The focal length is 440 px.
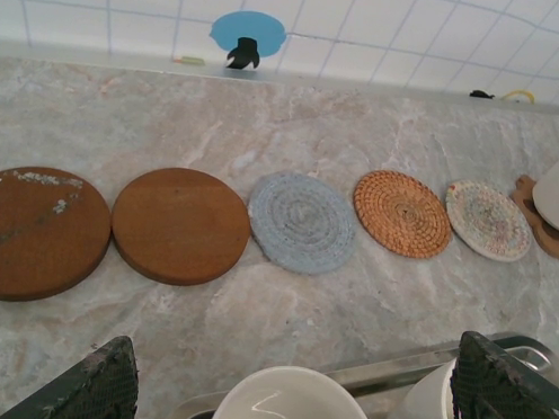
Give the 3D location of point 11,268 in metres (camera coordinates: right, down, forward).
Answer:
(-0.179, 0.039, 0.297)

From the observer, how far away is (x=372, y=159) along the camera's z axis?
1.607 ft

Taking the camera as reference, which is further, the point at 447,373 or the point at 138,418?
the point at 138,418

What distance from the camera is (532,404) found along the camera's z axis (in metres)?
0.07

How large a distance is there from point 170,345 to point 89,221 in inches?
4.39

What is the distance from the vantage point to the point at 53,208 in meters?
0.33

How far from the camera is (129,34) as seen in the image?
488mm

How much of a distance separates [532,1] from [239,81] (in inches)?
15.82

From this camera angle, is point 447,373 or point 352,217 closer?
point 447,373

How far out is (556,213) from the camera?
479 mm

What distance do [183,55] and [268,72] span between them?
0.359ft

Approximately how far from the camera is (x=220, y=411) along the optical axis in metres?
0.21

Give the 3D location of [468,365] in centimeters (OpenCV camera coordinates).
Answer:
(3.8, 3.1, 8.8)

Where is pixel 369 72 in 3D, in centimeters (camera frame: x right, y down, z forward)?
(12.4, -18.9, 60.5)

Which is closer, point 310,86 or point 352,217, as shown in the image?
point 352,217

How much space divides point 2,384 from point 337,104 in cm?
42.5

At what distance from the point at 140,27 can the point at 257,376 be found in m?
0.41

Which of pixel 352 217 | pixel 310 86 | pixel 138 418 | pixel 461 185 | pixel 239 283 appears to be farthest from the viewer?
pixel 310 86

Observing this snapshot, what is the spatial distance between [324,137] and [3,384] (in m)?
0.36

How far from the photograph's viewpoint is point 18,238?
1.019ft

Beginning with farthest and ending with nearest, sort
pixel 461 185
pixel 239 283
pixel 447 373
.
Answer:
1. pixel 461 185
2. pixel 239 283
3. pixel 447 373

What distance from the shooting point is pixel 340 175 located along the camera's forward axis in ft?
1.51

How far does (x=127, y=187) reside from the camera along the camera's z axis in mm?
362
